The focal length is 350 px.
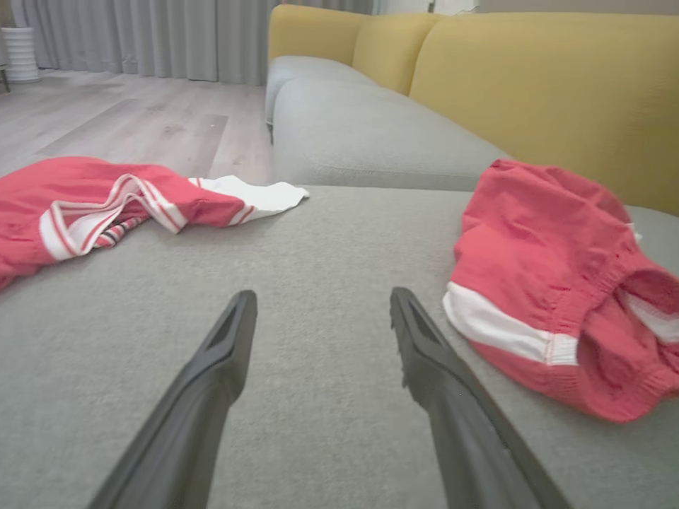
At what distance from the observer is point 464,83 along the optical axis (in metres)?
1.22

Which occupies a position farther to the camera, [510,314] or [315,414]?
[510,314]

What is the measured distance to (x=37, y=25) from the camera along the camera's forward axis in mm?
2849

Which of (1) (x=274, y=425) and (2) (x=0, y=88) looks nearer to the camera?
(1) (x=274, y=425)

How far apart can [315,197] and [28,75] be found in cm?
332.3

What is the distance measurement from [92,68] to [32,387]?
13.358 ft

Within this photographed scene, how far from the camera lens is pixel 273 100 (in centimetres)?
170.6

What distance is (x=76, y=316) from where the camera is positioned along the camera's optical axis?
0.721ft

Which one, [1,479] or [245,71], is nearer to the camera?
[1,479]

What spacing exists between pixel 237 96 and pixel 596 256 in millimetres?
3081

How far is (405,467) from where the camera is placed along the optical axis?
17.7 centimetres

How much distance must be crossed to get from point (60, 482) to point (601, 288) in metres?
0.34

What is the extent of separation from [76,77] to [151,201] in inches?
141.29

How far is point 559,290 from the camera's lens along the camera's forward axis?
25.5 centimetres

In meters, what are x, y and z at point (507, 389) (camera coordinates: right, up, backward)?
(0.108, -0.087, -0.223)

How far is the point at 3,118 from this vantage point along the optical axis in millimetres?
1697

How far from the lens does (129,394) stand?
0.18 metres

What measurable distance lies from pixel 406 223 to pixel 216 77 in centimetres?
367.1

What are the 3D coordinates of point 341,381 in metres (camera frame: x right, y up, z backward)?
(0.001, -0.078, -0.210)

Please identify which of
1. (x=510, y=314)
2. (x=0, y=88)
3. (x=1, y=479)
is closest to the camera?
(x=1, y=479)

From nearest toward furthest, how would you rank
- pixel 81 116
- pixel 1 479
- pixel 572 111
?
pixel 1 479 → pixel 572 111 → pixel 81 116

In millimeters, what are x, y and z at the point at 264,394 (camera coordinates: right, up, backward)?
(-43, -81, -196)

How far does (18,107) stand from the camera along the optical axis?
1907mm
